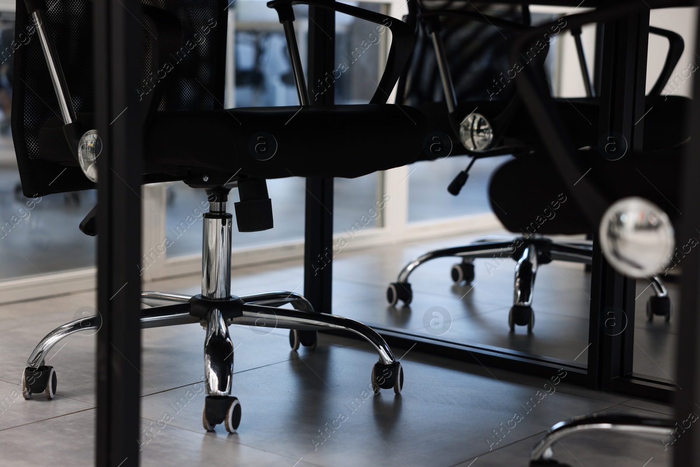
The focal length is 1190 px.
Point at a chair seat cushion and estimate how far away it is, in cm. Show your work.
Location: (277, 151)
Edge pixels: (39, 145), (425, 134)
Span in pixels = sqrt((425 - 39)**2 + (145 - 134)**2) = 386 px
True span ~ 49.8 cm
Distance = focal length * true span / span in pixels = 1190 * 49.8 / 386 = 153.5 cm
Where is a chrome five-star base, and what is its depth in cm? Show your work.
Location: (218, 327)
Edge pixels: (38, 344), (369, 327)
Span in pixels = sqrt((369 - 38)**2 + (344 - 327)**2) = 331 px
True span ~ 47.0 cm
Distance = focal length * true span / span in pixels = 1190 * 47.0 / 331 = 169.0 cm
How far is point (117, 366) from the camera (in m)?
1.173
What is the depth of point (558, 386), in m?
1.805
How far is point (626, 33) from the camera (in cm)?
172.3
